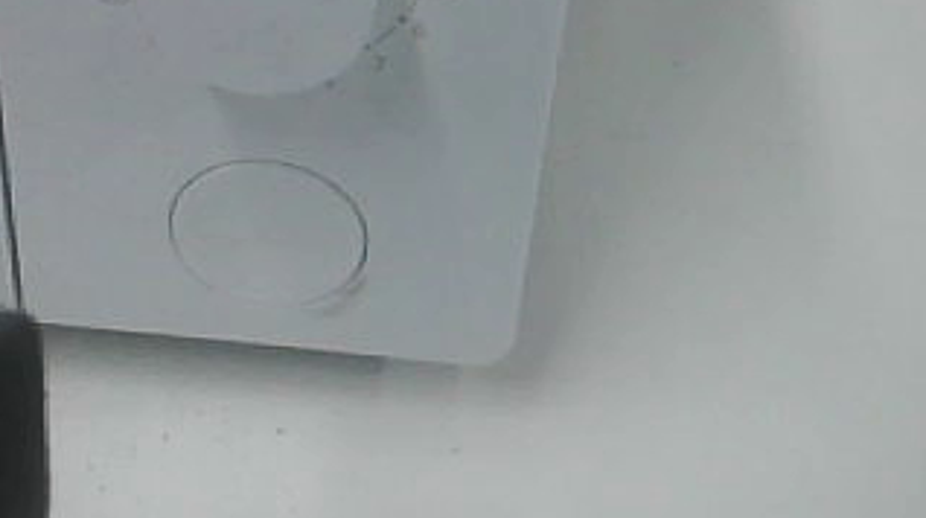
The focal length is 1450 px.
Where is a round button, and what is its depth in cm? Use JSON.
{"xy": [266, 231], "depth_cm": 25.7}
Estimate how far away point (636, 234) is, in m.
0.332
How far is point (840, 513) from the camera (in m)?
0.273
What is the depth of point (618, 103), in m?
0.370
